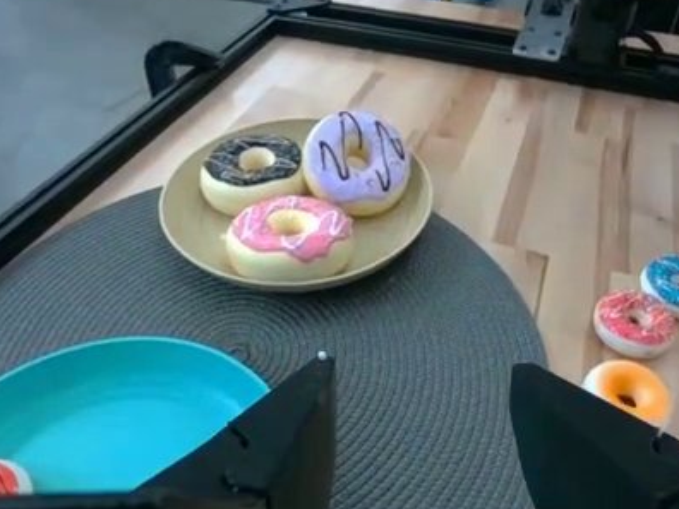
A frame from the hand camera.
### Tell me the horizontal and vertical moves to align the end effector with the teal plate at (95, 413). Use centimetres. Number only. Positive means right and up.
-16.7, -11.3

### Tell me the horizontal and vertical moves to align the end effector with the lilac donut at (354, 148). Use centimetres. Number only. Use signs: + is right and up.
-3.1, 1.1

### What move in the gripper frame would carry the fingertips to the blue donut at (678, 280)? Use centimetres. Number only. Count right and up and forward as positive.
18.6, -6.5, 25.0

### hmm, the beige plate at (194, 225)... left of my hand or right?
left

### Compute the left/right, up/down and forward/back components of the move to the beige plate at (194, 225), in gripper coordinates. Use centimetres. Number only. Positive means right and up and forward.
-14.6, -3.9, 29.5

